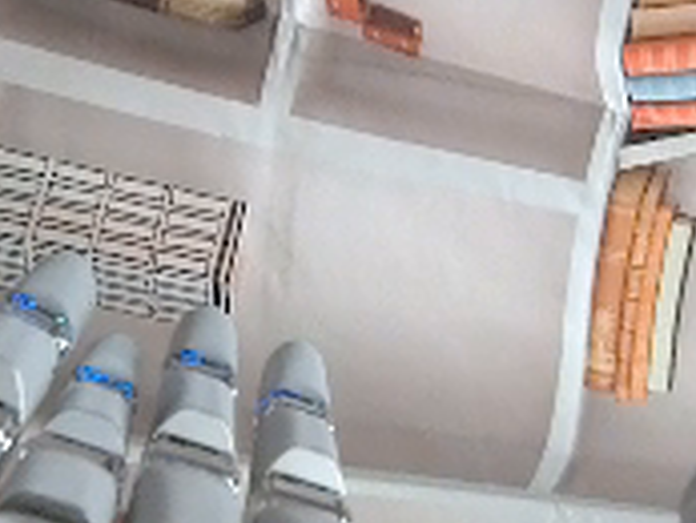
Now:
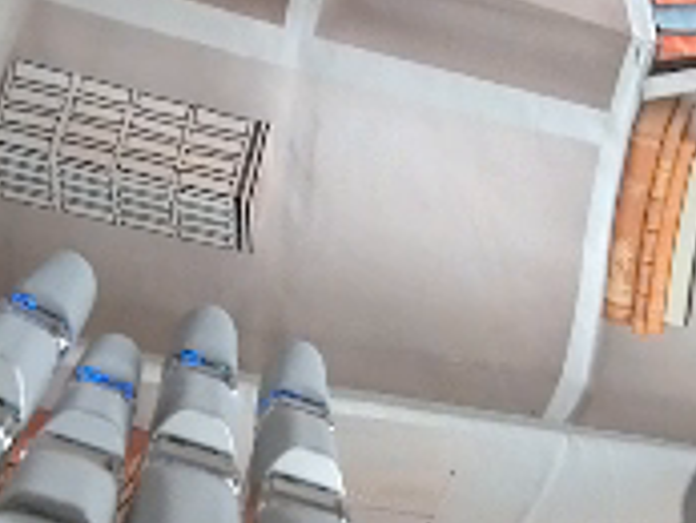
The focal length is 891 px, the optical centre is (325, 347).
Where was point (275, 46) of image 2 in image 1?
[251, 126]
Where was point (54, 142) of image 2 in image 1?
[29, 227]
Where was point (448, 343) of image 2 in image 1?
[431, 417]
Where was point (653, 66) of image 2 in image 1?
[628, 136]
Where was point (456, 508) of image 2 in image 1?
out of view
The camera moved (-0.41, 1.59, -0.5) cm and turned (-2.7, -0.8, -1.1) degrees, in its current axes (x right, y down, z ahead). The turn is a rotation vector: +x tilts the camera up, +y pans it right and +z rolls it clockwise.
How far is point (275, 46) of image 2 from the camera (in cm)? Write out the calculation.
In image 1: (251, 126)
Lens distortion: small, but non-square pixels can throw off triangulation
Depth: about 46.3 cm
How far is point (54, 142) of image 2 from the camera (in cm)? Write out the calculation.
In image 1: (29, 227)
Lens distortion: small, but non-square pixels can throw off triangulation
Depth: about 44.2 cm
